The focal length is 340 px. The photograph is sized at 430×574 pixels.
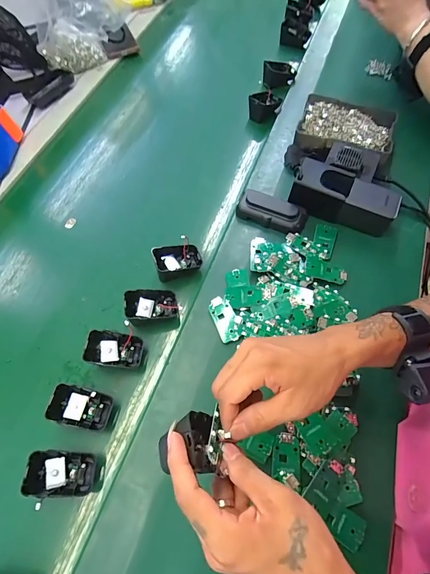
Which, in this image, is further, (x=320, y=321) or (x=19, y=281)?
(x=19, y=281)

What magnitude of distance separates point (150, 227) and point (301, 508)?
1.904ft

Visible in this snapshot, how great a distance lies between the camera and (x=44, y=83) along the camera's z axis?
0.79m

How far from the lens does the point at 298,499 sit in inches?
9.38

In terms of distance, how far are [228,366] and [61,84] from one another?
0.76 meters

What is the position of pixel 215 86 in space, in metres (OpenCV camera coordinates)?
(0.002, -0.550, 0.949)

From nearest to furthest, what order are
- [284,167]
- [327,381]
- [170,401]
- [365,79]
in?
[327,381], [170,401], [284,167], [365,79]

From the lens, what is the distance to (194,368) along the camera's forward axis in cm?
43.3

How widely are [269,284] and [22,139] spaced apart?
0.56 meters

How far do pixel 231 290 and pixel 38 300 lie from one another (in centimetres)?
31.8

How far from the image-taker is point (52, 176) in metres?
0.75

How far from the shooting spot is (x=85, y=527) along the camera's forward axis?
0.36m

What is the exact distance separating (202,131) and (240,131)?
0.12 metres

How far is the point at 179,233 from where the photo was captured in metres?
0.74

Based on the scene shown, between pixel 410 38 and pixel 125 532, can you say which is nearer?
pixel 125 532

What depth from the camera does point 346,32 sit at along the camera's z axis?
0.68 meters

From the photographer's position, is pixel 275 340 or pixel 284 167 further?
pixel 284 167

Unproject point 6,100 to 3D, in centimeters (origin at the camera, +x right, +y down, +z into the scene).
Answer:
(-45.8, -41.0, 77.1)

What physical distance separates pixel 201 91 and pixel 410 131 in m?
0.57

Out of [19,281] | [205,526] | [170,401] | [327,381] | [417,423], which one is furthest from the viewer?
[19,281]

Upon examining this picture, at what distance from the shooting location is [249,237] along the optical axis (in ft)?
1.73

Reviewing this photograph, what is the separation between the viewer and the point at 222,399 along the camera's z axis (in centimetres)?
27.5

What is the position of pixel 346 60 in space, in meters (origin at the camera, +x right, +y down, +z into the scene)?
(0.280, -0.479, 0.726)
